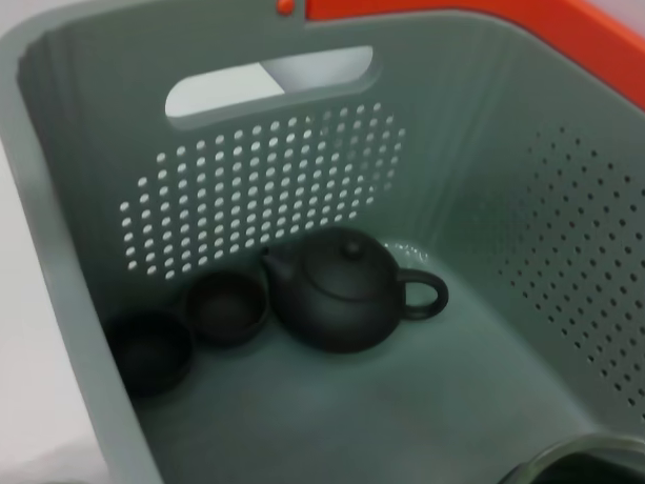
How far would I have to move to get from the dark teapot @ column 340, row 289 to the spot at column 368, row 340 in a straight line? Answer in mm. About 36 mm.
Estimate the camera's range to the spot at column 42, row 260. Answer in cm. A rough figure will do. 19 cm, roughly.
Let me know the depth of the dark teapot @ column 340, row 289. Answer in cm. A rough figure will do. Roughly 35 cm.
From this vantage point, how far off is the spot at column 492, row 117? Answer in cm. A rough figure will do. The spot at column 492, row 117 sits about 35 cm away.
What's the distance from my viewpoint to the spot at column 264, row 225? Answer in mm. Somewhere near 374 mm.
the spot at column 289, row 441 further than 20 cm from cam yes
